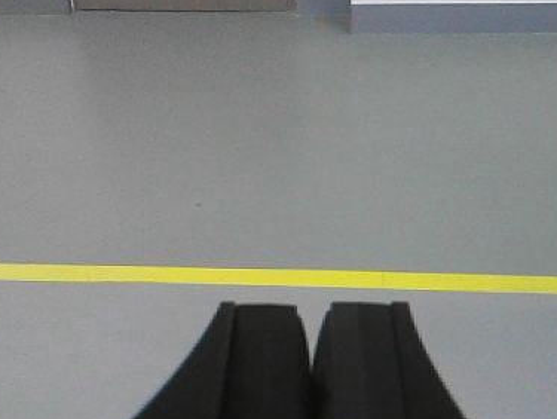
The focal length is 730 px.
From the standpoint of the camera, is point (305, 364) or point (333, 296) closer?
point (305, 364)

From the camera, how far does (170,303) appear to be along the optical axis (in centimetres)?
147.5

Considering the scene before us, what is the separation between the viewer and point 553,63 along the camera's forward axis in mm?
2334

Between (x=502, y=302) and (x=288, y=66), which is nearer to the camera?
(x=502, y=302)

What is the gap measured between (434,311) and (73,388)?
0.665m

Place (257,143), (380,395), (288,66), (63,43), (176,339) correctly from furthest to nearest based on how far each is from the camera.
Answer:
(63,43) > (288,66) > (257,143) > (176,339) > (380,395)

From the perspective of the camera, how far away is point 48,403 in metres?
1.287

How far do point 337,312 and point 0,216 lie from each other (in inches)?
69.96

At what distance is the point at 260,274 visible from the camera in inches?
60.45

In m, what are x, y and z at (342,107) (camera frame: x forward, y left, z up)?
(2.159, -0.188, 0.302)

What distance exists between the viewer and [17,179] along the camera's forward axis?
1.925m

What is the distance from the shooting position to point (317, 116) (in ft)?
6.962

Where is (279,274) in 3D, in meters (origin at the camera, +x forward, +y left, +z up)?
(1.531, -0.003, -0.133)

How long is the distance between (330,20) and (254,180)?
117.0cm

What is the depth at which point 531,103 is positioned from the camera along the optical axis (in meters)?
2.108

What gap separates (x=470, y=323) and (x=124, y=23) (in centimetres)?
201.8

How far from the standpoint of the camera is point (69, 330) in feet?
4.713

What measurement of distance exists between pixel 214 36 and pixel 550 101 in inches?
48.44

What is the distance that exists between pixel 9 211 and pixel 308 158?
0.739 metres

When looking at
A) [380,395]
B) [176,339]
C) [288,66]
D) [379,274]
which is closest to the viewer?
[380,395]

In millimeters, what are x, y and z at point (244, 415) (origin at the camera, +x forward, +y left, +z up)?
(104, 5, -28)

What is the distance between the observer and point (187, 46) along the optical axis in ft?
8.610
